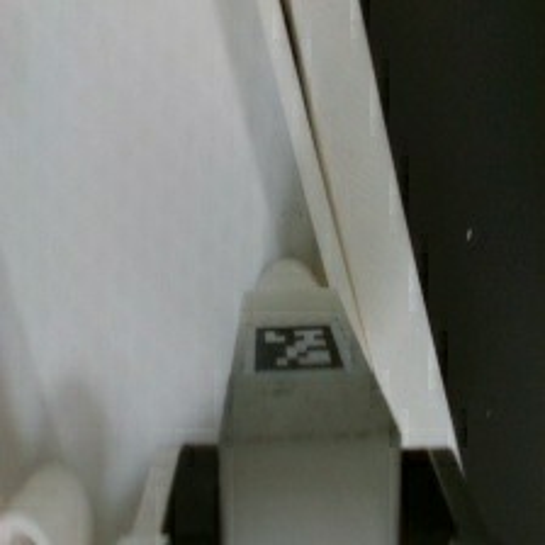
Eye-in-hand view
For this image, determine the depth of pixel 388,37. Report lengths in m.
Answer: approximately 0.15 m
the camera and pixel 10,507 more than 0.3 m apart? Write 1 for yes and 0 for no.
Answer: 0
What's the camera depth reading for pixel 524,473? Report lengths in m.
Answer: approximately 0.16 m
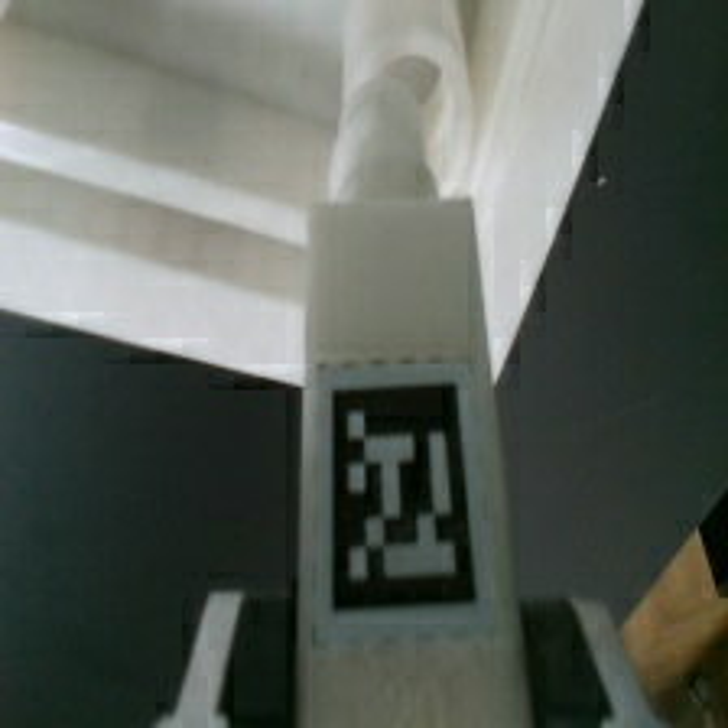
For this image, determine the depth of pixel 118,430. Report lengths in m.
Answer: approximately 0.22 m
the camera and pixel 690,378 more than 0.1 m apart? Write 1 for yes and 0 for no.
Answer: 1
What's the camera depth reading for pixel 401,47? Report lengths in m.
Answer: approximately 0.12 m
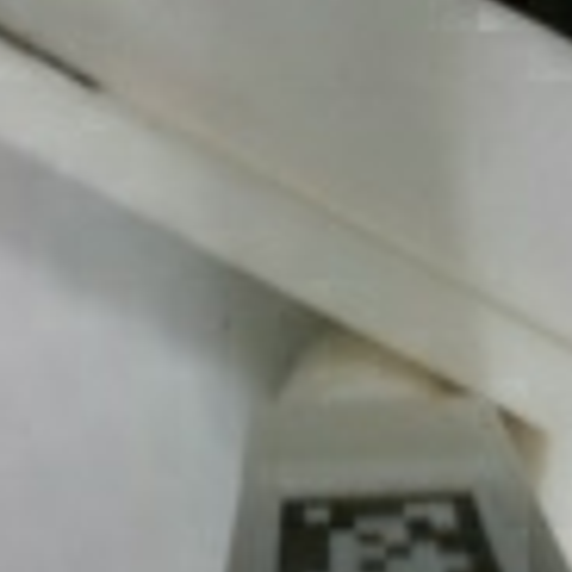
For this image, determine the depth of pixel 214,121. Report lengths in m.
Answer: approximately 0.13 m
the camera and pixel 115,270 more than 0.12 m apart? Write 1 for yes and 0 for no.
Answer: 1
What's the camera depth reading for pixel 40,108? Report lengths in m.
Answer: approximately 0.13 m
